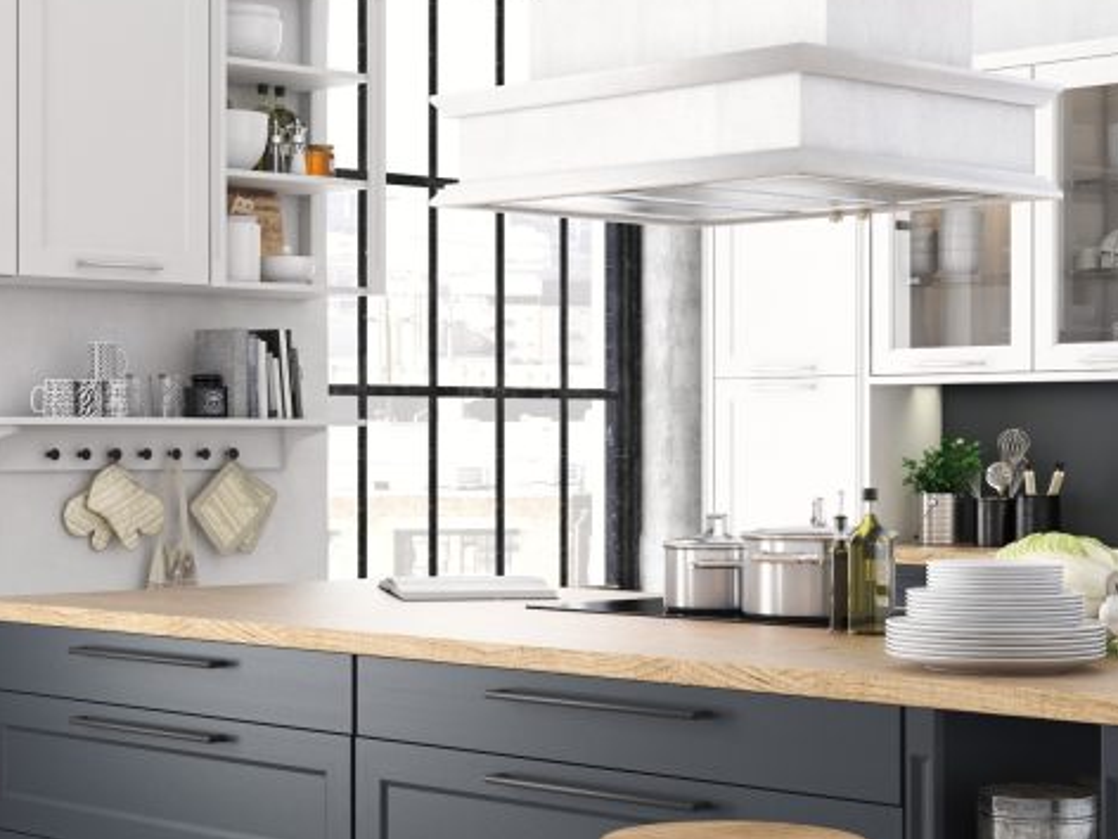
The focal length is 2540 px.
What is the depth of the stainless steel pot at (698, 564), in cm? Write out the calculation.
Opposite edges: (716, 524), (715, 615)
True size: about 15.9 cm
Size in the image = sqrt((716 - 715)^2 + (615 - 524)^2) = 91 px
Depth = focal length * true size / size in the image = 2540 * 15.9 / 91 = 443.8 cm
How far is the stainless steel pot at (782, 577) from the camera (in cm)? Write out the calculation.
Opposite edges: (740, 577), (836, 577)
True size: about 15.9 cm
Size in the image = 836 - 740 = 96 px
Depth = focal length * true size / size in the image = 2540 * 15.9 / 96 = 420.7 cm
